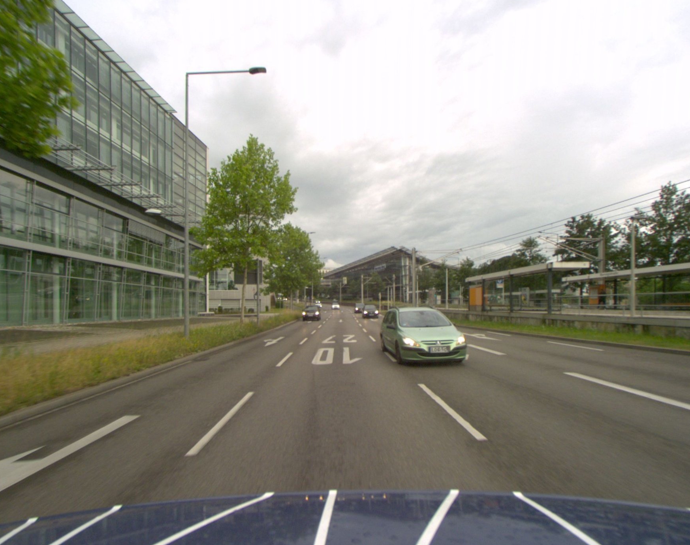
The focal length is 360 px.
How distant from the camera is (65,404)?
6046 mm

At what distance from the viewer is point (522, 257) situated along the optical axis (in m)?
60.0

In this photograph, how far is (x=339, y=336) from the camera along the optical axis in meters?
19.8

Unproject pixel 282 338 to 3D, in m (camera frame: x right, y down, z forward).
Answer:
(-3.56, 3.70, 19.65)

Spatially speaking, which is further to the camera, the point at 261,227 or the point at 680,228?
the point at 680,228

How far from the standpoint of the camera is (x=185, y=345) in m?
12.5

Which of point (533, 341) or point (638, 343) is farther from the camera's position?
point (533, 341)

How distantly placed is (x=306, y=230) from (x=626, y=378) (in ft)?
130

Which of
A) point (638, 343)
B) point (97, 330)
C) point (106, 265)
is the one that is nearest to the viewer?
point (638, 343)

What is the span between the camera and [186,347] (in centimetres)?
1220

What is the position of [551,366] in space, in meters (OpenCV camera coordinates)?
(5.24, 2.43, 9.14)

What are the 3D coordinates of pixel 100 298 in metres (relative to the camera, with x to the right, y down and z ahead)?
(-16.05, 1.72, 22.91)

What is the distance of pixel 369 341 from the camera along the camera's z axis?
16.8 metres

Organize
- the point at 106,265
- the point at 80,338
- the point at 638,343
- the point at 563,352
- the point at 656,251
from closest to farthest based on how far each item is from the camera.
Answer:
the point at 563,352 < the point at 638,343 < the point at 80,338 < the point at 106,265 < the point at 656,251

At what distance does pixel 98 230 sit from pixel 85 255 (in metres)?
2.40

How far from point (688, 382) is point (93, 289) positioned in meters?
28.0

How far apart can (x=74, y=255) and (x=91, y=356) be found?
1568 cm

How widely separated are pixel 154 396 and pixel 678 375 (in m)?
11.1

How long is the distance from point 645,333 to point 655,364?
5.46 metres

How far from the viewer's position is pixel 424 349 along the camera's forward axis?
987 centimetres

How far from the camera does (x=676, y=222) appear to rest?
35827 millimetres

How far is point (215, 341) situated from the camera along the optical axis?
14697 millimetres
